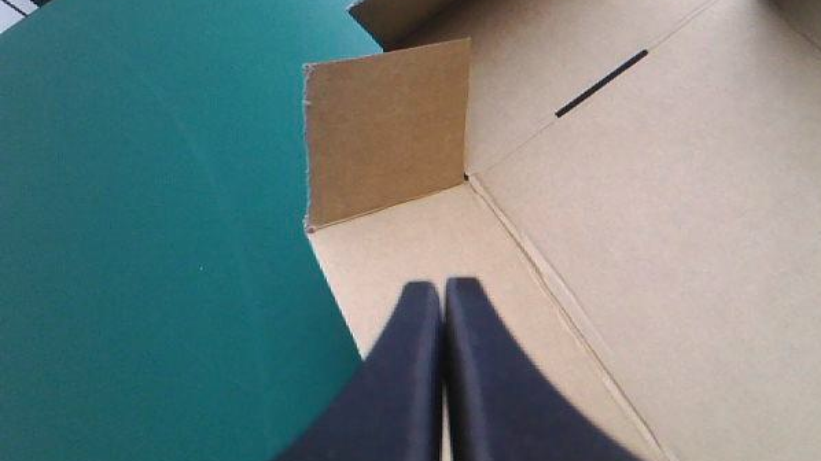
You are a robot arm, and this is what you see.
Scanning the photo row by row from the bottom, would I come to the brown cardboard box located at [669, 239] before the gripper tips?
No
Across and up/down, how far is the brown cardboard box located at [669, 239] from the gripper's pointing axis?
115 millimetres to the right; 86 millimetres down
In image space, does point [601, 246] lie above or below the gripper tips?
Above
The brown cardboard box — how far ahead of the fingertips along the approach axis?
Around 193 millimetres
